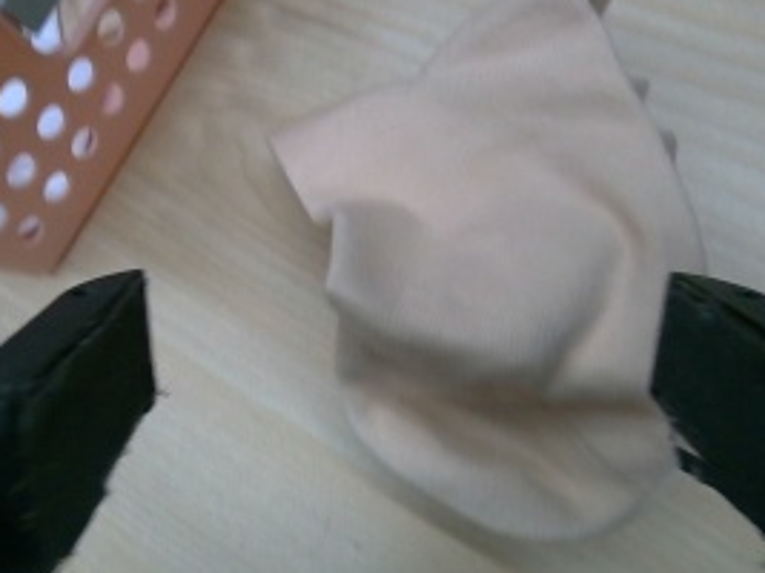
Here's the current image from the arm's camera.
Based on the photo, the length of the beige cloth at (482, 176) is estimated at 131 millimeters.
The camera is separated from the beige cloth at (482, 176) by 165 millimeters.
A grasp on the beige cloth at (482, 176) requires a jaw opening of about 92 millimeters.
